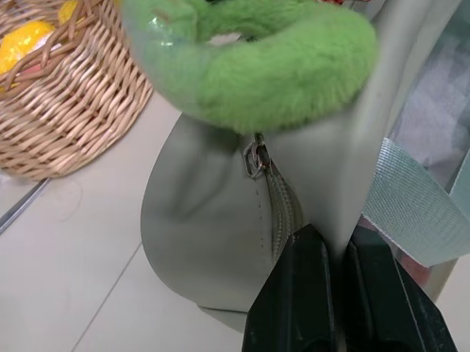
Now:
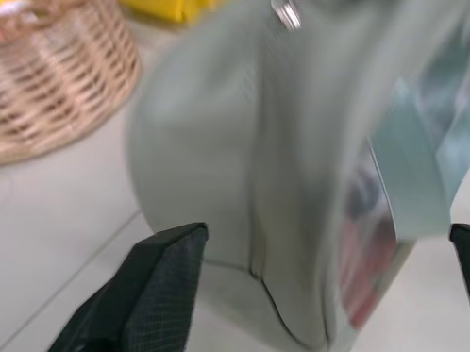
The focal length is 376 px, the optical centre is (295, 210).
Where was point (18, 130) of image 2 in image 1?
[74, 142]
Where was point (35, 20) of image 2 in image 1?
[60, 47]
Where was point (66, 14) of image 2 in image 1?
[83, 36]
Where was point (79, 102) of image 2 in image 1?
[112, 106]
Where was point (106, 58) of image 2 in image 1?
[124, 64]
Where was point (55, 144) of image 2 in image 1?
[103, 147]
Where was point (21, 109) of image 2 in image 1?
[71, 125]
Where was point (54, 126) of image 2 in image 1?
[98, 133]
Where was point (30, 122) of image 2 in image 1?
[81, 133]
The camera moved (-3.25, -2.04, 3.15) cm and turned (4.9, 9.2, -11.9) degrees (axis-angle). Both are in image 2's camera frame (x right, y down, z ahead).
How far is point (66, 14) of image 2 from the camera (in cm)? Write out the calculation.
Match in image 1: (83, 36)
Lens distortion: small
With the camera's turn undone = (83, 36) rotated by (-4.9, -9.2, 11.9) degrees = (48, 10)
Shift in x = 48 - 66 = -18 px
Pixels from centre = 48 - 295 = -247 px
Depth = (focal length * move right - pixels from centre * move ahead) / shift = (376 * (-3.25) - (-247) * 3.15) / (-18) = (-1222 - (-778.05)) / (-18) = -443.95 / (-18) = 24.7 cm
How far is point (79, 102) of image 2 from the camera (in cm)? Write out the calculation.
Match in image 1: (112, 106)
Lens distortion: small
With the camera's turn undone = (112, 106) rotated by (-4.9, -9.2, 11.9) degrees = (62, 88)
Shift in x = 62 - 79 = -17 px
Pixels from centre = 62 - 295 = -233 px
Depth = (focal length * move right - pixels from centre * move ahead) / shift = (376 * (-3.25) - (-233) * 3.15) / (-17) = (-1222 - (-733.95)) / (-17) = -488.05 / (-17) = 28.7 cm
